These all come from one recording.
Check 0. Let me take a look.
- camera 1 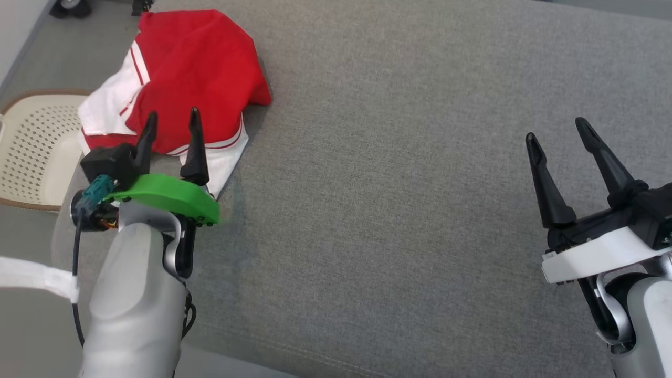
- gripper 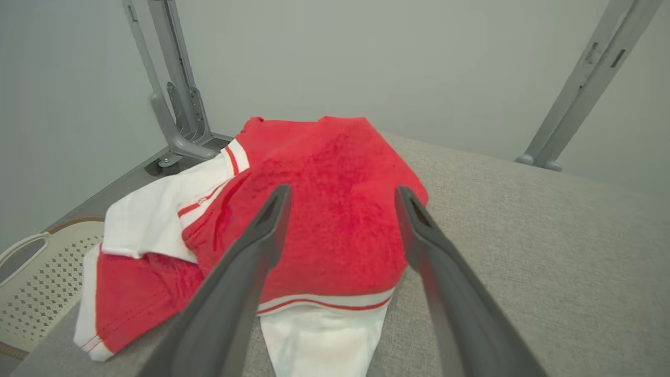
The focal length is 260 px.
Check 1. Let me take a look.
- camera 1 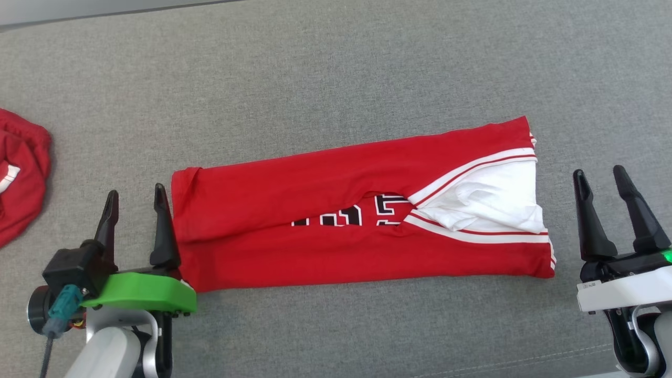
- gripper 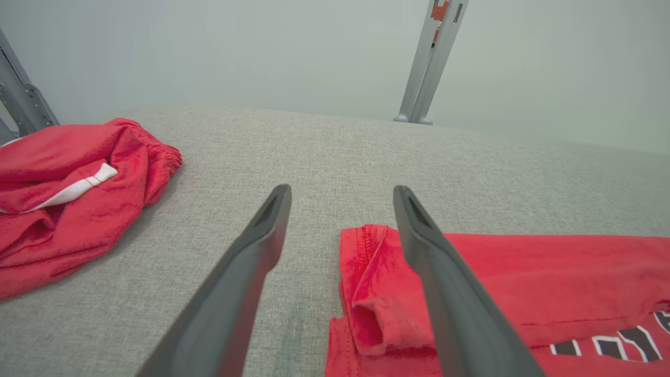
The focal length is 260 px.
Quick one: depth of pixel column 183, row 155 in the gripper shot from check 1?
The scene depth at pixel column 183, row 155 in the gripper shot from check 1 is 25.8 centimetres.

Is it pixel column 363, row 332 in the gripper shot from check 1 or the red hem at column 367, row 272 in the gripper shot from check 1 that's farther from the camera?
When pixel column 363, row 332 in the gripper shot from check 1 and the red hem at column 367, row 272 in the gripper shot from check 1 are compared by camera distance, the farther is the red hem at column 367, row 272 in the gripper shot from check 1.

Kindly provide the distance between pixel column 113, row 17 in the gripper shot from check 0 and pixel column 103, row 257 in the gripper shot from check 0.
Straight-line distance, pixel column 113, row 17 in the gripper shot from check 0 to pixel column 103, row 257 in the gripper shot from check 0: 65.2 centimetres.

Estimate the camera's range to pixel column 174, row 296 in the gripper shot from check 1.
Measured from the camera, pixel column 174, row 296 in the gripper shot from check 1 is 15.6 centimetres away.

